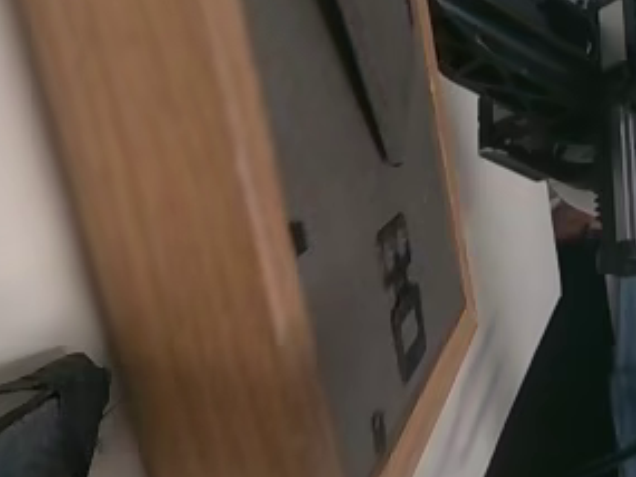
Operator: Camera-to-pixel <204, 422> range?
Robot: 0.101 m.
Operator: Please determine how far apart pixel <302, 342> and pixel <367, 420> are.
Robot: I'd say 0.028 m.
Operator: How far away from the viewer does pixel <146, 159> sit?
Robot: Roughly 0.094 m.
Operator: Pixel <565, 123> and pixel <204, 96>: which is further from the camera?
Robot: My answer is pixel <565, 123>.
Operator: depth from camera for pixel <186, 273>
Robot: 0.096 m.
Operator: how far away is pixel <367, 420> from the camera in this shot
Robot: 0.121 m.
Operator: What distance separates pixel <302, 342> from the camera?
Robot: Roughly 0.099 m from the viewpoint.
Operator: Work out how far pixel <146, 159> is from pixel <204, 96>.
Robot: roughly 0.010 m
